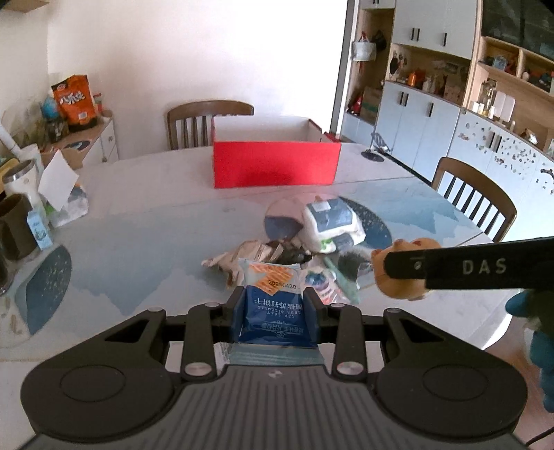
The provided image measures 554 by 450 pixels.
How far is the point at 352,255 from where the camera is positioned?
384 millimetres

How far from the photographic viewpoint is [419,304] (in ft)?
1.105

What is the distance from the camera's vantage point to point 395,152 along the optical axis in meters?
2.507

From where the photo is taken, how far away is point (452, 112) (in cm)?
169.6

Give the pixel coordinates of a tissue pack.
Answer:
[329, 222]

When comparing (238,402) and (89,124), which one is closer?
(238,402)

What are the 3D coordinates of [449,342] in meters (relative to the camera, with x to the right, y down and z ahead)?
(0.055, 0.035, 0.062)

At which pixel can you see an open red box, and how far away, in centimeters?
[275,164], 53.8 centimeters

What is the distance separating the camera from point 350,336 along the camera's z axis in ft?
0.253

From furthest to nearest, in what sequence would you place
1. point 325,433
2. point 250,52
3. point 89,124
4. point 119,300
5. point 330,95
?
point 330,95 > point 250,52 > point 89,124 > point 119,300 > point 325,433

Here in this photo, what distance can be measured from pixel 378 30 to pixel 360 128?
56.34 inches

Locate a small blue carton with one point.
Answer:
(40, 228)

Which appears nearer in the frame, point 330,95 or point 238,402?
point 238,402

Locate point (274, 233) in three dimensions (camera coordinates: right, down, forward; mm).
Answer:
(-1, 6, 442)

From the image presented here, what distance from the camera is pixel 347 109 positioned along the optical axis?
3.066 m

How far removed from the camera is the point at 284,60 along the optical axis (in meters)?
1.196

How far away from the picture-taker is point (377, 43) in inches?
96.20

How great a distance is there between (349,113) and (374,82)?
531 mm

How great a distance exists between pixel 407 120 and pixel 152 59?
7.645ft

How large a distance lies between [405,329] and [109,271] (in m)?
0.394
